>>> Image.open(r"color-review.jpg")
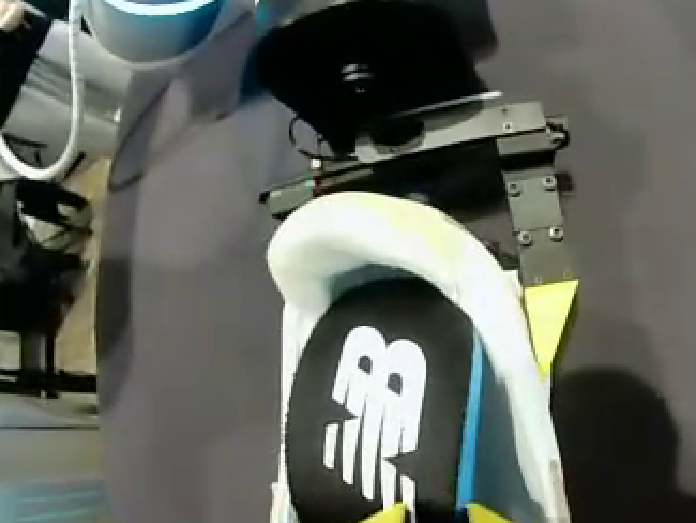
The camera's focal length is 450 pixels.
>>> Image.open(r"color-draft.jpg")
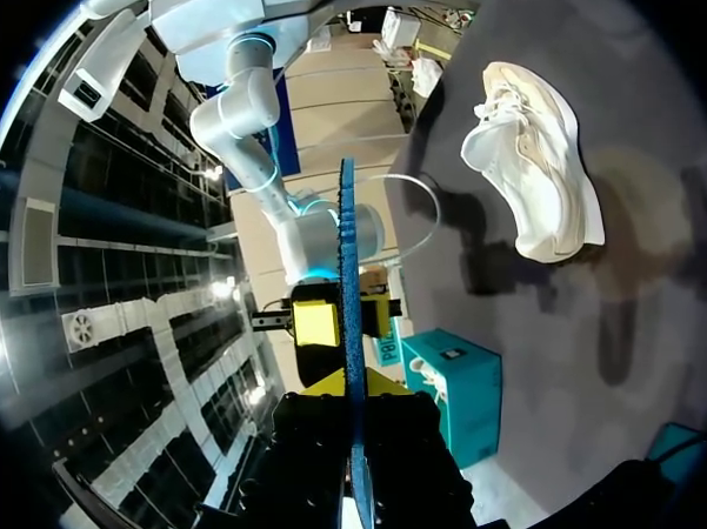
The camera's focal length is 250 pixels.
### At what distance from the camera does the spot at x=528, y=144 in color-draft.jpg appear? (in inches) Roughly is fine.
~7 inches

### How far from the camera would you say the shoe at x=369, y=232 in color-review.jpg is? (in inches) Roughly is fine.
~4 inches

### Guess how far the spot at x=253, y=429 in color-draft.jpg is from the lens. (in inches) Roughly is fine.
~224 inches

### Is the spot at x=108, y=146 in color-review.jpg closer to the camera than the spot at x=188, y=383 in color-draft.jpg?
Yes

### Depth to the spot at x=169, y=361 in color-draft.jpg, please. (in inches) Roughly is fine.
~146 inches

